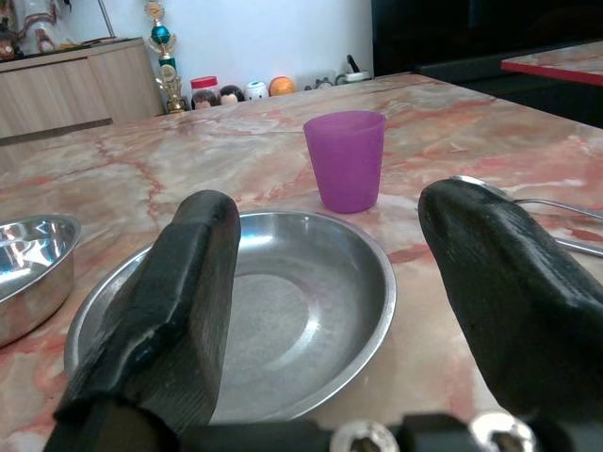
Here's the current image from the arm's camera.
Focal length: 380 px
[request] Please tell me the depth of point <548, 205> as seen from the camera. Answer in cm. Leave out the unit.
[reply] 31.1
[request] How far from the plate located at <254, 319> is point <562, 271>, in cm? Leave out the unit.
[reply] 20.0
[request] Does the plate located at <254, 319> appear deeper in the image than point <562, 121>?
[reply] no
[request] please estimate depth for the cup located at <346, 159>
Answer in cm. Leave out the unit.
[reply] 30.8
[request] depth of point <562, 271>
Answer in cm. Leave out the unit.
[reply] 5.9
